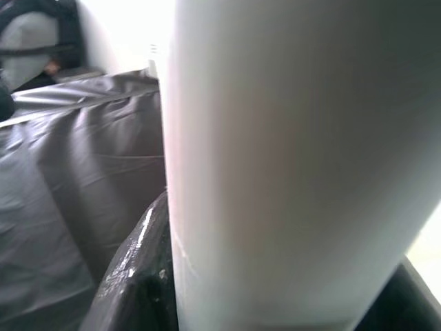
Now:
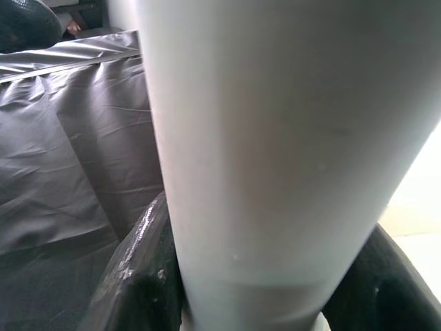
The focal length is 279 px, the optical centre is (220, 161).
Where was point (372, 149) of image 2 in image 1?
out of view
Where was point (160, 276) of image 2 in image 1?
on the gripper
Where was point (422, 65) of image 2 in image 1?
out of view
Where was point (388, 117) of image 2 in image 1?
out of view
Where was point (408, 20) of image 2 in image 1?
out of view
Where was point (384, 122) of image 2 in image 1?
out of view
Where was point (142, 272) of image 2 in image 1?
on the gripper
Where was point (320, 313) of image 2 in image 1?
out of view
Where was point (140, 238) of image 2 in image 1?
on the gripper
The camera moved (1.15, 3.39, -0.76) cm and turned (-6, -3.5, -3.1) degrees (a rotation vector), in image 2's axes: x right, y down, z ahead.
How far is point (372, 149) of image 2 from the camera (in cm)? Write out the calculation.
Same point in image 1: out of view, so can't triangulate
Depth ≈ 4.7 cm
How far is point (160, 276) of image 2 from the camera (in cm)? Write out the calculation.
Same point in image 1: it moves with the camera, so can't triangulate
Depth ≈ 5.8 cm
